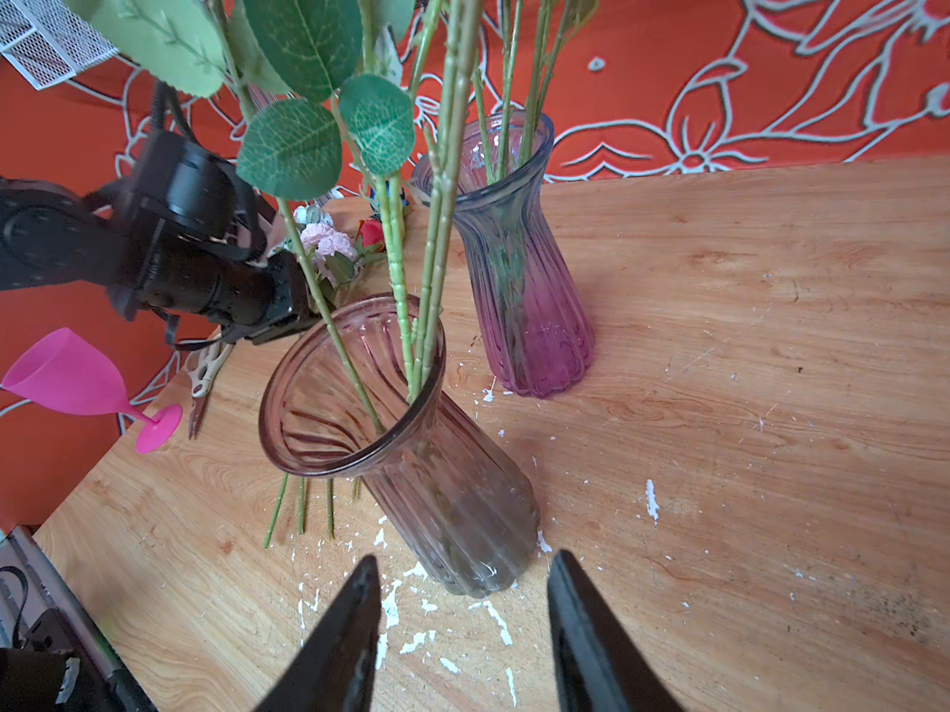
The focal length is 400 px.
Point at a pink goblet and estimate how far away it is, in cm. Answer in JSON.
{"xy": [62, 374], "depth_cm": 46.3}
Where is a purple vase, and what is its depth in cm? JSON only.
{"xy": [529, 310], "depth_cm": 33.3}
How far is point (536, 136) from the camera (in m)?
0.268
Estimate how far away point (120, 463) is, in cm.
57.5
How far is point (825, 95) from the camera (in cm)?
43.7
